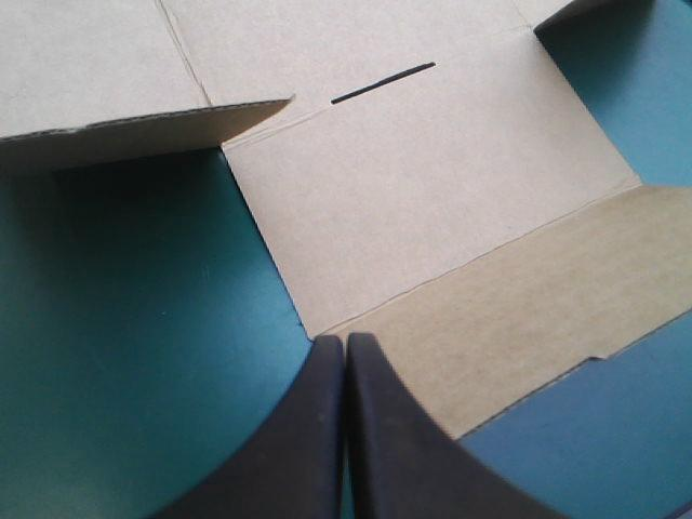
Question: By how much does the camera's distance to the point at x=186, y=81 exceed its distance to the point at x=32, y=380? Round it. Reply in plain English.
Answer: The depth offset of the point at x=186, y=81 relative to the point at x=32, y=380 is 5 centimetres.

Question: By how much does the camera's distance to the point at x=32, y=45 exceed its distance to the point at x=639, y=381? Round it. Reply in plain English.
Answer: The depth offset of the point at x=32, y=45 relative to the point at x=639, y=381 is 4 centimetres.

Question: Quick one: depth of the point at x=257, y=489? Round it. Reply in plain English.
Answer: The estimated depth of the point at x=257, y=489 from the camera is 6 centimetres.

